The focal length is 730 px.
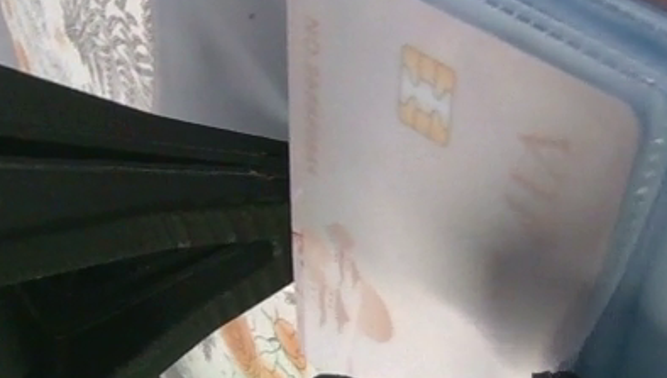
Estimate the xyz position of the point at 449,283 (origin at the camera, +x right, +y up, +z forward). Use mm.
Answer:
(16, -13, 99)

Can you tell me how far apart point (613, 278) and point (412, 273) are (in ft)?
0.11

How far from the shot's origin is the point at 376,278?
4.47 inches

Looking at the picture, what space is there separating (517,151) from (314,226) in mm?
50

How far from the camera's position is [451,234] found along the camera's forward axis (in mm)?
95

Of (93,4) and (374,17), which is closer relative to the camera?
(374,17)

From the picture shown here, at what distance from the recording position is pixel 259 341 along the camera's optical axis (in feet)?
0.81

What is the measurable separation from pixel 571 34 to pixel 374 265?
54mm

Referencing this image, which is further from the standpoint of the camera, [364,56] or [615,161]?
[364,56]

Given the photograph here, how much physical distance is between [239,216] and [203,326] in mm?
27

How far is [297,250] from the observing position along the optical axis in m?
0.13

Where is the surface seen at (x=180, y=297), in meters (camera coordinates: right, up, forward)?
(-0.028, -0.020, 0.141)

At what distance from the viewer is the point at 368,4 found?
90 millimetres

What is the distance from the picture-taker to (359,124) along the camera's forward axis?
10.1 centimetres

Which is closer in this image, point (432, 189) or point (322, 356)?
point (432, 189)

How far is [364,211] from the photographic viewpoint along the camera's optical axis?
0.356 feet

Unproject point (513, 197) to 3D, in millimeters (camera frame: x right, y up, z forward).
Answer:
(21, -1, 83)

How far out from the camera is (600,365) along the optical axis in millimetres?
85

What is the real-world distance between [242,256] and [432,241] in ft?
0.17

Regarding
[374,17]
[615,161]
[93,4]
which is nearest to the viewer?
[615,161]

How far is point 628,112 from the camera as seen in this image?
66 millimetres

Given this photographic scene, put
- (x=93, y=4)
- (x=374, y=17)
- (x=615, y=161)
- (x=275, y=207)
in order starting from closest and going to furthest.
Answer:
(x=615, y=161)
(x=374, y=17)
(x=275, y=207)
(x=93, y=4)

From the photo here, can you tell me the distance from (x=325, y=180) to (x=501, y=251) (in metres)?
0.03
